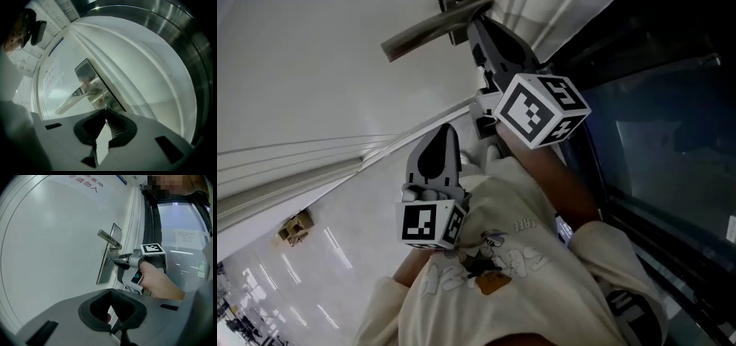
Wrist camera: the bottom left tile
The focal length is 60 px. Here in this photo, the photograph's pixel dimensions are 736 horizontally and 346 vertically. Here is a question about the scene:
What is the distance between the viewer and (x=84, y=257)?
218mm

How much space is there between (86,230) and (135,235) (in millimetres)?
326

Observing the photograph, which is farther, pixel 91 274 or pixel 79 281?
pixel 91 274

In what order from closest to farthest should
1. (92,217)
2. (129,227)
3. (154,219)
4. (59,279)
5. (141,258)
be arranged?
(141,258), (59,279), (92,217), (129,227), (154,219)

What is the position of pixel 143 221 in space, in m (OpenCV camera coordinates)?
(0.416, -0.450, 0.503)

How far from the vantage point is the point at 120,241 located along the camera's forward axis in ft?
1.05

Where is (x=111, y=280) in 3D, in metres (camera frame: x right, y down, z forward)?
(0.026, 0.115, 0.310)

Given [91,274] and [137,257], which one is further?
[91,274]

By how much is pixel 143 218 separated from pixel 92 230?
666mm

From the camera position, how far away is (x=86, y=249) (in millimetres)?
219

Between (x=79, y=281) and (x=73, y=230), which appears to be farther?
(x=79, y=281)

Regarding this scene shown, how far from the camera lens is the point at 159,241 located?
47.9 cm

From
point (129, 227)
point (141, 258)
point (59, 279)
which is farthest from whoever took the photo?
point (129, 227)

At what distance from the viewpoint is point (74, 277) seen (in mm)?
200

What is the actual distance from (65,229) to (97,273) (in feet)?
0.73

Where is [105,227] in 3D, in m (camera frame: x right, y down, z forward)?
(-0.004, -0.162, 0.258)

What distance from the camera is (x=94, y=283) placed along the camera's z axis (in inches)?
10.19

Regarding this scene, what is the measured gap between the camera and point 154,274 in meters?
0.12

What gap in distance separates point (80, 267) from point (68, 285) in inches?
3.52

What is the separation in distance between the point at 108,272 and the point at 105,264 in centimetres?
5.1

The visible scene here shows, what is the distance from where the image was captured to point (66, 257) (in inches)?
7.01

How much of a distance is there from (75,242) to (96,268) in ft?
0.45

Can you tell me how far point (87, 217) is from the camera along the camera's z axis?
197 mm
